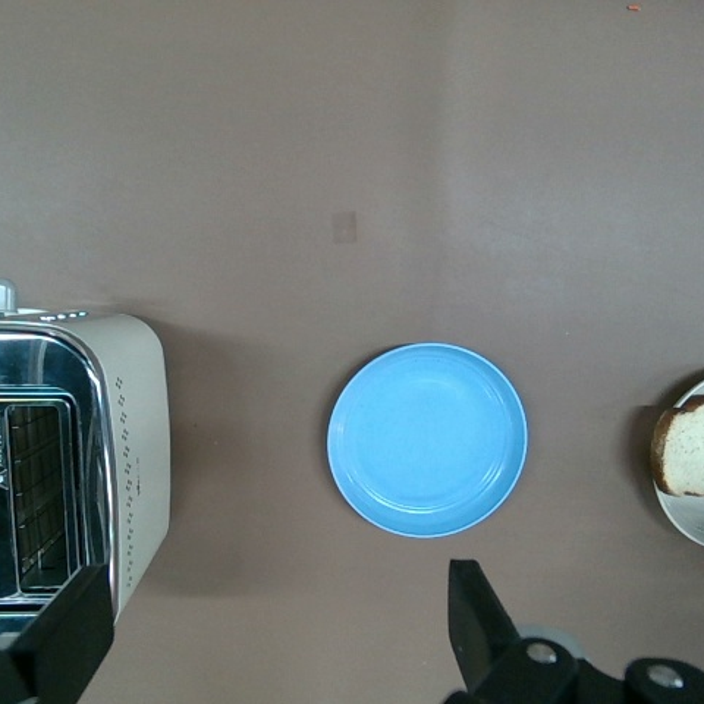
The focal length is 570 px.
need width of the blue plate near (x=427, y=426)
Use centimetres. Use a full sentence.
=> The blue plate near (x=427, y=426) is approximately 19.8 centimetres in width.
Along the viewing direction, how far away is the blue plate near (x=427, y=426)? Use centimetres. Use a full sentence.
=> The blue plate near (x=427, y=426) sits 57.5 centimetres from the camera.
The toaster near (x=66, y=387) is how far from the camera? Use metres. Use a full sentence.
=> Along the camera's viewing axis, the toaster near (x=66, y=387) is 0.384 metres out.
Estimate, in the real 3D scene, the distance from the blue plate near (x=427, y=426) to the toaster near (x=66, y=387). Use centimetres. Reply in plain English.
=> Straight-line distance, the blue plate near (x=427, y=426) to the toaster near (x=66, y=387): 34.2 centimetres.
